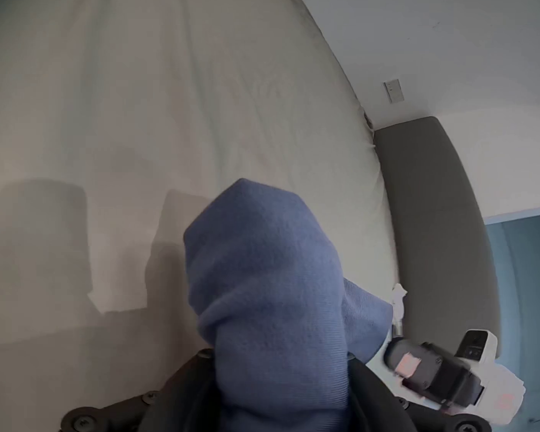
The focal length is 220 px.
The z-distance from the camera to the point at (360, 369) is 6.8 cm.
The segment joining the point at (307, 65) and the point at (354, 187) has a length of 27.6 cm.
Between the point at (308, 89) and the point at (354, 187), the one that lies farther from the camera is the point at (354, 187).
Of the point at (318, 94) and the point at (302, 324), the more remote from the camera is the point at (318, 94).
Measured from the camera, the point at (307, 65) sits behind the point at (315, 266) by 30.9 cm.
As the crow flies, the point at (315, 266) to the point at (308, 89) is 35.1 cm.
